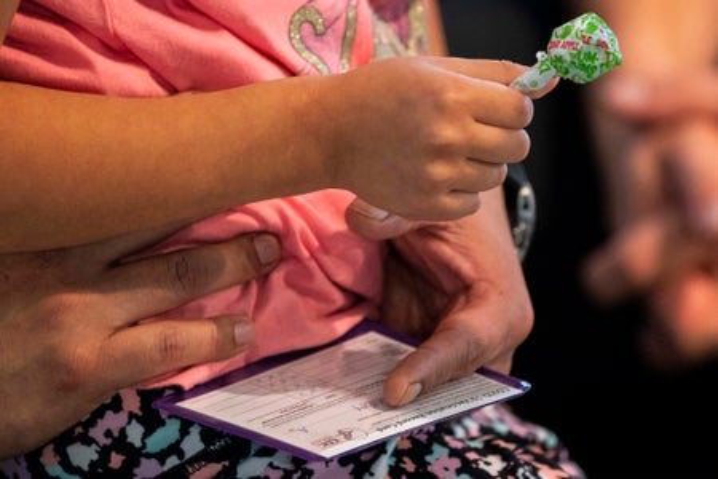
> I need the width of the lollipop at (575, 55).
Approximately 2.3 centimetres
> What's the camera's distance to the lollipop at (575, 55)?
Approximately 66.1 centimetres
